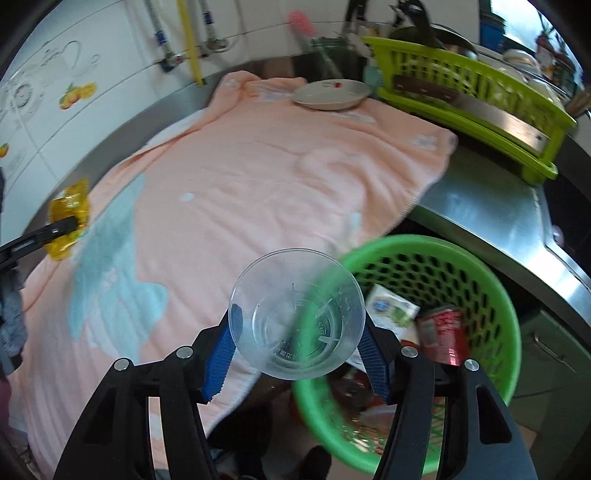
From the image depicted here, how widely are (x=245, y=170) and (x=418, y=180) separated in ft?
0.788

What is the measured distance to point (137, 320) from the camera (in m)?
0.202

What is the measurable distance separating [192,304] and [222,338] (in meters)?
0.137

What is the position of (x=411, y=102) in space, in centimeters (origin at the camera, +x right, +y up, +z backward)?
(20.8, 26.6, -30.2)

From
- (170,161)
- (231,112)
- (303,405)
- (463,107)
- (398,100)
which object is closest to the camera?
(303,405)

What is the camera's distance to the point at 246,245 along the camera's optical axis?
23.5cm

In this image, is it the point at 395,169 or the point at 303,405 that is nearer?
the point at 303,405

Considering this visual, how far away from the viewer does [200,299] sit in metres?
0.206

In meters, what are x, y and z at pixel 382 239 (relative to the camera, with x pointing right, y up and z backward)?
(0.104, 0.014, -0.256)

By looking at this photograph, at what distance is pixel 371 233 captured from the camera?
266mm

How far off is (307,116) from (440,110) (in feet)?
0.854

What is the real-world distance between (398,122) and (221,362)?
416mm

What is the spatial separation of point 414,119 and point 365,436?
0.477 m

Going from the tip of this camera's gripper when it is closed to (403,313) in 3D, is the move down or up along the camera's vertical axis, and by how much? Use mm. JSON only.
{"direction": "down", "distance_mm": 41}

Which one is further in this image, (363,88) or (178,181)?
(363,88)

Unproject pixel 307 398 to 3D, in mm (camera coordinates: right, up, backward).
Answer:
(11, -133, -175)

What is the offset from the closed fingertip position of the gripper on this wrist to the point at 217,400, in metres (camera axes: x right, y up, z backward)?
(-0.074, -0.104, -0.043)

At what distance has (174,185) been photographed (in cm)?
33.4

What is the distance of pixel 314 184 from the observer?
27.0 cm

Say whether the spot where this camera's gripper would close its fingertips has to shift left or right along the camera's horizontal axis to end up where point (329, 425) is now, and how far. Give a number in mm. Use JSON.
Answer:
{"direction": "right", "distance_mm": 30}

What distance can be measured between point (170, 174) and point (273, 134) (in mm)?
205

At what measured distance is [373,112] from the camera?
1.202 feet

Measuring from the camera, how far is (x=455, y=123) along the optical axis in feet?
0.895

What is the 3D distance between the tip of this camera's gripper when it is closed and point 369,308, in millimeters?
166

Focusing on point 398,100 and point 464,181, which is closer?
point 464,181

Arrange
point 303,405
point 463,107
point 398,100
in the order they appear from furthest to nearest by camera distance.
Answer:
point 398,100
point 463,107
point 303,405

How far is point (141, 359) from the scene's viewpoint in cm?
17.5
